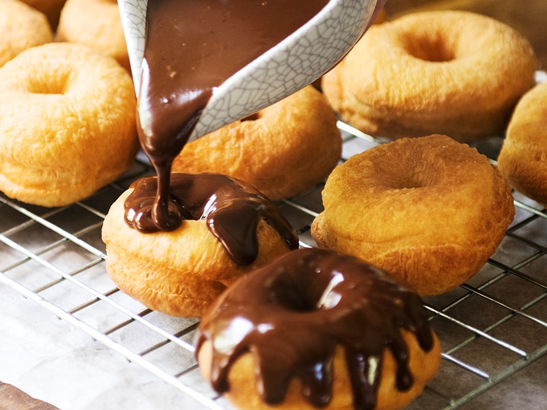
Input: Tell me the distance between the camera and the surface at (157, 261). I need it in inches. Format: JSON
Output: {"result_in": 19.9}
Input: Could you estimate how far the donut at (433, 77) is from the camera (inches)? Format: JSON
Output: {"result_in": 23.0}
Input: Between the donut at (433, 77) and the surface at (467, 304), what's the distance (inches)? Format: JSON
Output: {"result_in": 4.1}
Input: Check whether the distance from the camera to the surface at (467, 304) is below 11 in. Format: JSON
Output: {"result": false}
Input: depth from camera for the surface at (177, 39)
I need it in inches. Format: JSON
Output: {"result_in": 19.4}
